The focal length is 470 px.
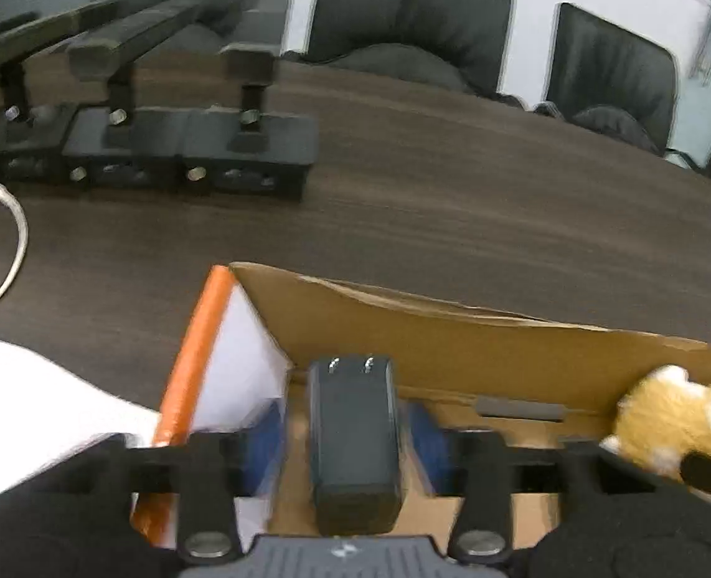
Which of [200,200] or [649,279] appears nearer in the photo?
[200,200]

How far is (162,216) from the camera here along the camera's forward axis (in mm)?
316

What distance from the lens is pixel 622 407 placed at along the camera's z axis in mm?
228

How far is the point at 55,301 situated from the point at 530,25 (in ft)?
8.870

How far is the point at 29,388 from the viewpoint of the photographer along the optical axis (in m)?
0.183

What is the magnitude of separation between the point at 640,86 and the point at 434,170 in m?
1.189

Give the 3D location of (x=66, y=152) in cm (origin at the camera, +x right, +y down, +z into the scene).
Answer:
(-22.2, -10.6, 29.8)

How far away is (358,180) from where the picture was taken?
0.398 m

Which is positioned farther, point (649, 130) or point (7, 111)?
point (649, 130)

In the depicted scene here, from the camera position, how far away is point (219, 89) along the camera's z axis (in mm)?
506

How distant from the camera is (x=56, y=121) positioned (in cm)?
30.2

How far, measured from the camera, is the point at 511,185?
450 mm

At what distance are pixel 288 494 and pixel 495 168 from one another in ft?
1.311

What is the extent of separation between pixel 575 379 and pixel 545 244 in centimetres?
18.8

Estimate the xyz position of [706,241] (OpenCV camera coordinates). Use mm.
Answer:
(461, -64, 483)

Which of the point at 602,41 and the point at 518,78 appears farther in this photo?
the point at 518,78

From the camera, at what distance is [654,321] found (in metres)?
0.338

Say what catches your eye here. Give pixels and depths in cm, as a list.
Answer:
- black power adapter (353, 445): 13.4 cm
- open cardboard box (474, 336): 20.7 cm
